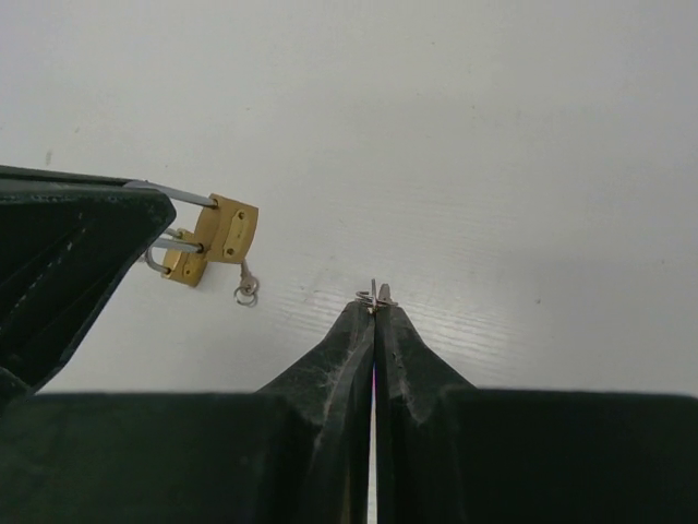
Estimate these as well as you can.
measured depth of the spot at (113,281) - 17.1 cm
the spot at (570,156) vs the spot at (232,123) farther - The spot at (232,123)
viewer distance to the spot at (101,171) - 42.1 cm
